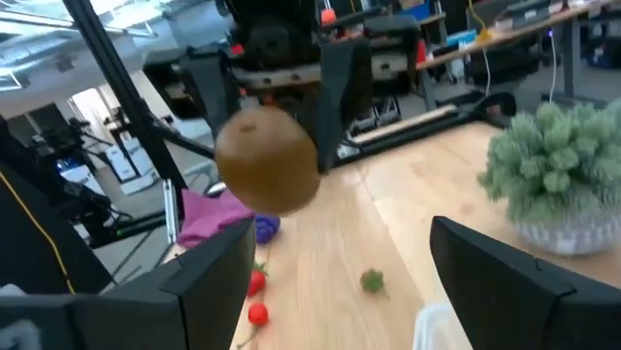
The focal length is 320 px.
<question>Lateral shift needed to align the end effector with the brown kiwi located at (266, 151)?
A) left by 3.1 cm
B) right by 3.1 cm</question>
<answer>A) left by 3.1 cm</answer>
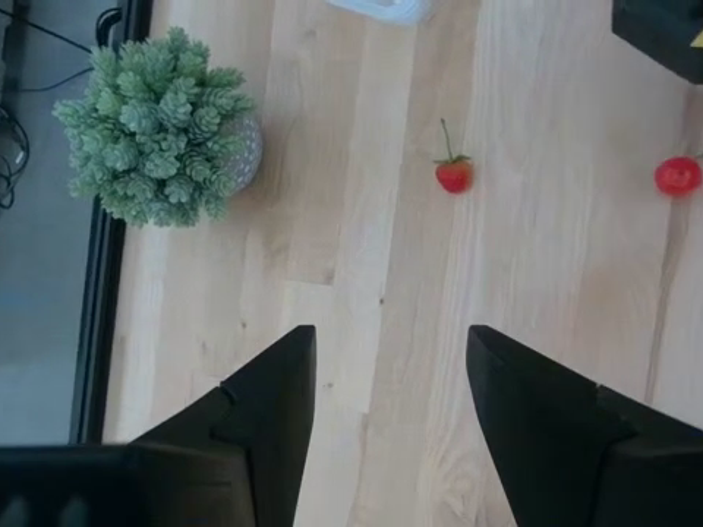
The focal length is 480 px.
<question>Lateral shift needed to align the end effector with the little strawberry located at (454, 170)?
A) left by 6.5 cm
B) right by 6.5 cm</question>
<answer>B) right by 6.5 cm</answer>
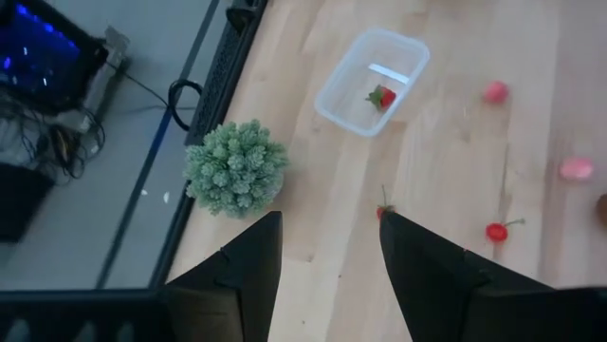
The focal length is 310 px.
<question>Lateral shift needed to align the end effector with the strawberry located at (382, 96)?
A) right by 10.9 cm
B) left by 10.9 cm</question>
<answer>A) right by 10.9 cm</answer>
